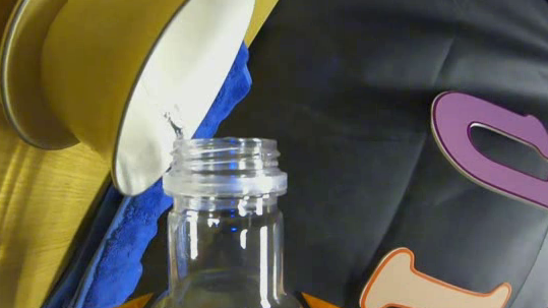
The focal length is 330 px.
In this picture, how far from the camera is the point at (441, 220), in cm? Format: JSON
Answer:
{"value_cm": 51.6}
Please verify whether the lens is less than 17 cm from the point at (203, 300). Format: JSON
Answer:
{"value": true}
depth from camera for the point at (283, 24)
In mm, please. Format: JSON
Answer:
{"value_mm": 547}
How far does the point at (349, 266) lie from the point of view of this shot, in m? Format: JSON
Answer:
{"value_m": 0.507}
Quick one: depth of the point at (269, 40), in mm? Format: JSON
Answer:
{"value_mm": 555}
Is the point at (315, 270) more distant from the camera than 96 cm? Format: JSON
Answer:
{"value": false}
